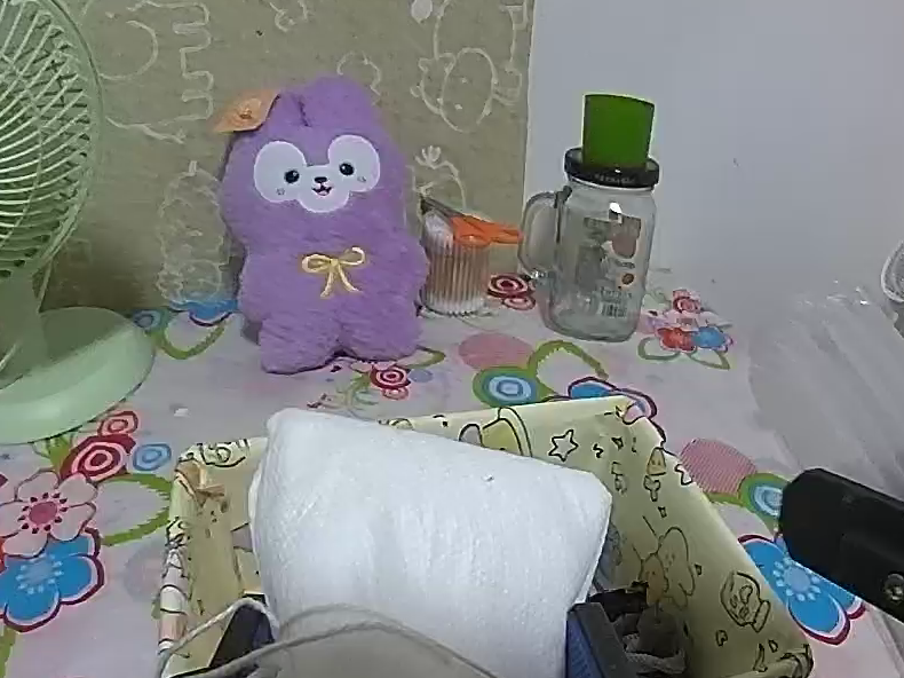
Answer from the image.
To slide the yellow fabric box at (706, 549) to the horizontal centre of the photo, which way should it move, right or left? left
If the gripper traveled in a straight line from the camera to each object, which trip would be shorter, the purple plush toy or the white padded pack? the white padded pack
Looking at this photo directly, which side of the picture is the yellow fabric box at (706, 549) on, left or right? right
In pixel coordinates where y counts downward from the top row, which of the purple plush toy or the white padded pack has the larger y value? the white padded pack
